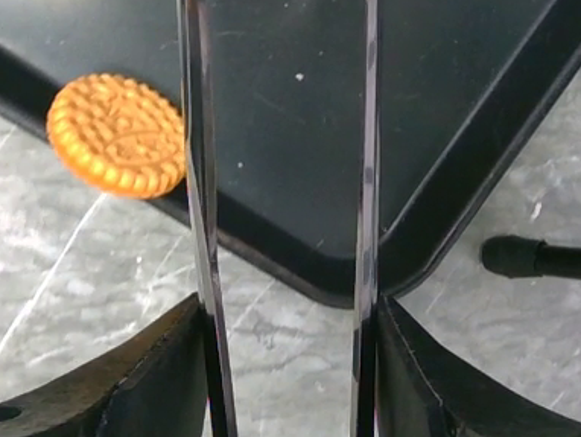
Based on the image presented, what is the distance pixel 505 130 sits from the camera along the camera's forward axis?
234mm

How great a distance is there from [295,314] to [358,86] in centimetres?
9.9

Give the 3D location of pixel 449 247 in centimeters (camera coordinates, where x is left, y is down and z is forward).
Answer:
(-6.3, 1.1, 23.6)

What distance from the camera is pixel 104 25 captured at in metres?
0.22

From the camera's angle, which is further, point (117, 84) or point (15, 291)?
point (15, 291)

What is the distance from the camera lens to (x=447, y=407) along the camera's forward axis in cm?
7.8

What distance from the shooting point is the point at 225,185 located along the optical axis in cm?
23.8

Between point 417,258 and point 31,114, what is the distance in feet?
0.49

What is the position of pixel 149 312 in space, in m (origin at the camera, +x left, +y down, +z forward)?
(0.058, 0.039, 0.247)

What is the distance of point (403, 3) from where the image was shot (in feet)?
0.77

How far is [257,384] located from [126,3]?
6.41 inches

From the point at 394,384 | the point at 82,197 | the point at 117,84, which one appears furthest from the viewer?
the point at 82,197

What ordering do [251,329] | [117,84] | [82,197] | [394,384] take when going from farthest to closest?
[251,329]
[82,197]
[117,84]
[394,384]

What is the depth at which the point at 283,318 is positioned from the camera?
258mm

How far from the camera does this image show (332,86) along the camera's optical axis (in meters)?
0.24

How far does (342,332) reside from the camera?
264 millimetres

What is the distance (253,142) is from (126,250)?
0.07 metres

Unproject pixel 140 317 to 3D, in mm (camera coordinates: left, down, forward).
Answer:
(61, 41, 247)

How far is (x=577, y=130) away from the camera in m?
0.26

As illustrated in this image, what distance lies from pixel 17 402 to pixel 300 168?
0.17 meters

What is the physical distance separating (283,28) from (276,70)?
0.052ft

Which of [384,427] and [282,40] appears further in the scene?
[282,40]

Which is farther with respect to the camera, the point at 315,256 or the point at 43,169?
the point at 315,256
